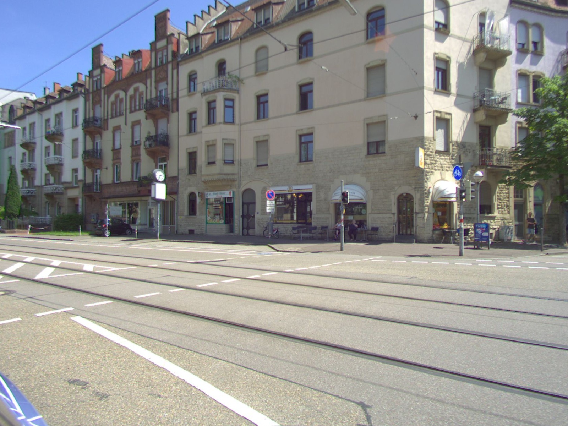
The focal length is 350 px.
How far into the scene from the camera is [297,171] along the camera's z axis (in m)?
24.5

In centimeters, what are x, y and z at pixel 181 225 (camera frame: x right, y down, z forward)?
(-899, 104, 3121)

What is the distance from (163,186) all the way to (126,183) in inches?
473

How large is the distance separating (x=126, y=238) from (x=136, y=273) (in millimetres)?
23979

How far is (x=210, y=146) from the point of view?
2778 cm

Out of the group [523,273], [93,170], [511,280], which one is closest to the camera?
[511,280]

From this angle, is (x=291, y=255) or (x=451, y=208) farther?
(x=451, y=208)

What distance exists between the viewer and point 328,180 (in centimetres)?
2315

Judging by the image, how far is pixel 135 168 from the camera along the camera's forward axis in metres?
36.1

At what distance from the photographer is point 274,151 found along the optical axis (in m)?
25.7

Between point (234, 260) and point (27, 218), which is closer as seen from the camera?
point (234, 260)

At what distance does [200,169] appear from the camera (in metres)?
30.0

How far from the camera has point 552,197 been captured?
23.2 meters

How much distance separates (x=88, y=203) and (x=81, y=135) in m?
8.02

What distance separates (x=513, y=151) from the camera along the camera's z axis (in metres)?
22.5

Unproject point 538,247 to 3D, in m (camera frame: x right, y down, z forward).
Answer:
(13.28, 1.77, 18.39)

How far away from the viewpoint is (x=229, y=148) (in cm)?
2761

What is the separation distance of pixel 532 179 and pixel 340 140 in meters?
10.8

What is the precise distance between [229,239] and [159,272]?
53.0 ft

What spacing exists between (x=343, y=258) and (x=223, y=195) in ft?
50.4

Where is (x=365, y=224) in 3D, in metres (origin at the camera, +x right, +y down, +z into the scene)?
(5.66, 0.79, 24.48)

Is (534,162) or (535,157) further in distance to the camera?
(534,162)

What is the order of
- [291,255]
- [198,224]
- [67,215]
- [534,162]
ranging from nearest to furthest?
1. [291,255]
2. [534,162]
3. [198,224]
4. [67,215]
